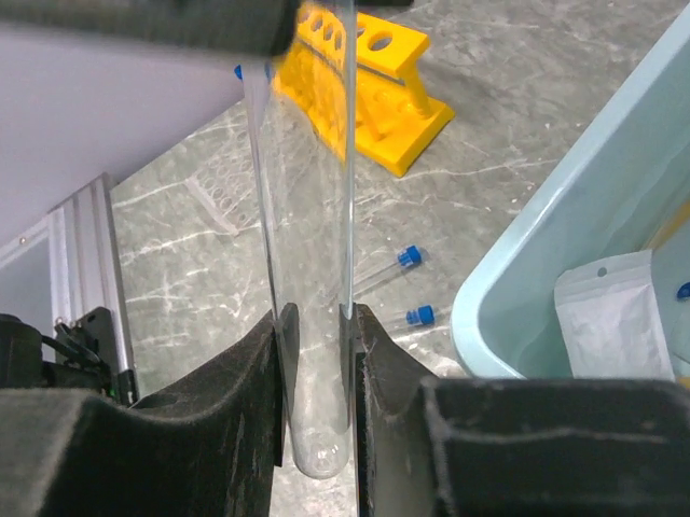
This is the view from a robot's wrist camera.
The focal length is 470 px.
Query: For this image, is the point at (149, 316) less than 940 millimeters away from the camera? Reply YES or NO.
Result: YES.
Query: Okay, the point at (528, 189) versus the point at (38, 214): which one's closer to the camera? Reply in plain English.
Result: The point at (528, 189) is nearer the lens.
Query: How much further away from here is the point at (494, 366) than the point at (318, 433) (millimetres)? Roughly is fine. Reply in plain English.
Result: by 72 millimeters
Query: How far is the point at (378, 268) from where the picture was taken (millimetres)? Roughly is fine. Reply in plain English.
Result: The depth is 391 millimeters.
